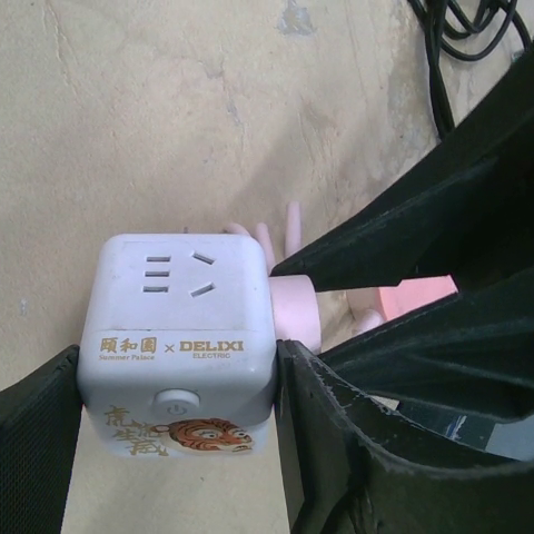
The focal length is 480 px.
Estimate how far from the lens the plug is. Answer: 132 millimetres
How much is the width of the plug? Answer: 54 millimetres
